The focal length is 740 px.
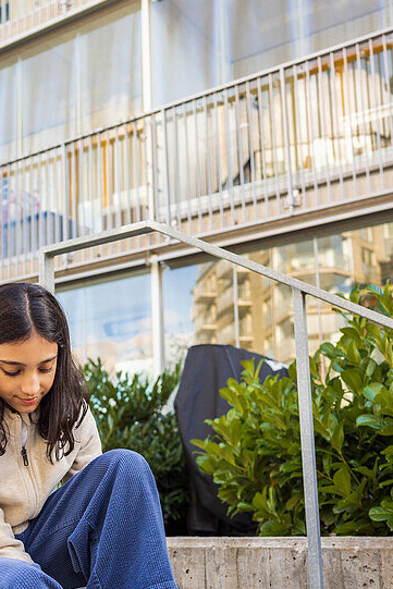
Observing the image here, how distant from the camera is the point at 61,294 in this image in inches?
299

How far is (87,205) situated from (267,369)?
3.84 meters

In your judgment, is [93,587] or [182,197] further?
[182,197]

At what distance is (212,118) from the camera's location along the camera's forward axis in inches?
269

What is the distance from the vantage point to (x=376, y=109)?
608 centimetres

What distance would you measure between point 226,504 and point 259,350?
120 inches

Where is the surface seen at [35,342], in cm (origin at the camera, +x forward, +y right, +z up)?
(168, -37, -11)

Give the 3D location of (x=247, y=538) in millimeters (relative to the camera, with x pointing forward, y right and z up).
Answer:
(2369, 169, -795)

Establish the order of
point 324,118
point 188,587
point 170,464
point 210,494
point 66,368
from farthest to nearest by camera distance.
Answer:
point 324,118 → point 170,464 → point 210,494 → point 188,587 → point 66,368

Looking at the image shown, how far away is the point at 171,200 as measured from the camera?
6690 mm

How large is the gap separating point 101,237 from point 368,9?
201 inches

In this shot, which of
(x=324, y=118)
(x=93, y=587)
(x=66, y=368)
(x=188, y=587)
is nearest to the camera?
(x=93, y=587)

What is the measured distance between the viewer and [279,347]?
6139mm

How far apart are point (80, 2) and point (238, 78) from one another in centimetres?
219

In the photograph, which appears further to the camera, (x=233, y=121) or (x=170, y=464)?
(x=233, y=121)

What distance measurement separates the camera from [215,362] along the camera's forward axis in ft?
12.1

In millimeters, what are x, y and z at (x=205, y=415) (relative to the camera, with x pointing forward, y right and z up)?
(3607, 42, -593)

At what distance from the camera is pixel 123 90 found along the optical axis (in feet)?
24.9

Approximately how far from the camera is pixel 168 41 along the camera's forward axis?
7497 mm

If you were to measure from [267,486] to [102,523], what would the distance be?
3.75 ft

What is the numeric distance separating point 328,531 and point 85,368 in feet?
8.76

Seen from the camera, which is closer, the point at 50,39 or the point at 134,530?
the point at 134,530

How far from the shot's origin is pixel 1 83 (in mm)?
8453
